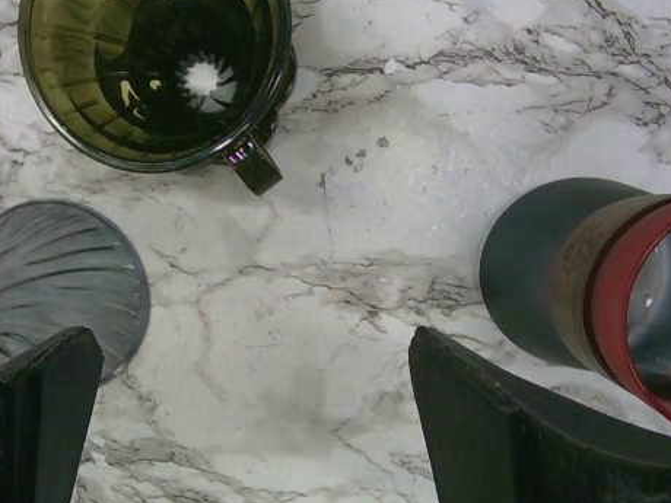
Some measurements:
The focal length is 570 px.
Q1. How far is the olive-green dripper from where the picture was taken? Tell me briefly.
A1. Roughly 28.4 centimeters from the viewpoint.

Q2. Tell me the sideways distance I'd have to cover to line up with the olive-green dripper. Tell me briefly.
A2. 5.0 centimeters to the left.

